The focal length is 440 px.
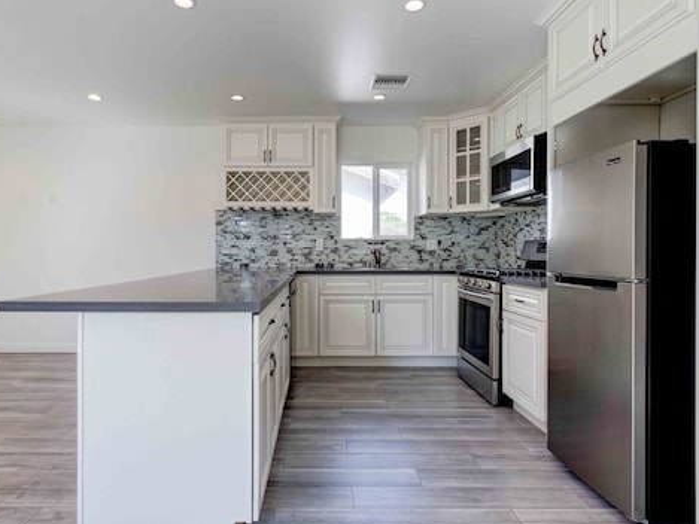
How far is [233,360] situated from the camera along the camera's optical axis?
5.07 feet

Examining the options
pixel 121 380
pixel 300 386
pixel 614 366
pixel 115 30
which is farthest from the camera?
pixel 300 386

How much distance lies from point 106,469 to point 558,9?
295 centimetres

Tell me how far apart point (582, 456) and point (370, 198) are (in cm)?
315

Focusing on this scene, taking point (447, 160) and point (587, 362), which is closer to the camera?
point (587, 362)

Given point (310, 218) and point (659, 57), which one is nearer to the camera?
point (659, 57)

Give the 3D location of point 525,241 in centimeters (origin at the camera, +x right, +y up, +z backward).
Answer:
(149, 18, -392)

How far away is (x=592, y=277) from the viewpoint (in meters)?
1.99

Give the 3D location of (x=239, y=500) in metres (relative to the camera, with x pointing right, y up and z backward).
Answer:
(-0.40, -0.85, -1.56)

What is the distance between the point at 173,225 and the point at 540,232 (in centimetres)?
355

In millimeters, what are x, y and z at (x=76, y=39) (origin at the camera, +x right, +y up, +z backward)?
(-1667, 1359, -2539)

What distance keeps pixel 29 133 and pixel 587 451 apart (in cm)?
549

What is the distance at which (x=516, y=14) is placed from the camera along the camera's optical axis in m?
2.47

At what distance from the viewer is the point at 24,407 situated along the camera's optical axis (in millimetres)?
2894

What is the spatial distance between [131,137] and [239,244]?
1.62 metres

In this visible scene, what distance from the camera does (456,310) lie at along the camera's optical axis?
4.09 meters

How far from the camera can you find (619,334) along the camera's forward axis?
73.2 inches

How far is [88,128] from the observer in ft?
14.6

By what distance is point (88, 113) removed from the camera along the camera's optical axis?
4001mm

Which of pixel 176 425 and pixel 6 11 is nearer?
pixel 176 425

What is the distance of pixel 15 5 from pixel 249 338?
2.20 meters

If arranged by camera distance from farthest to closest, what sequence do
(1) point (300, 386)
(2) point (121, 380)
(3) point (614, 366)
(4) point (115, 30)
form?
(1) point (300, 386), (4) point (115, 30), (3) point (614, 366), (2) point (121, 380)

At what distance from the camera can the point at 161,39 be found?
2585 millimetres
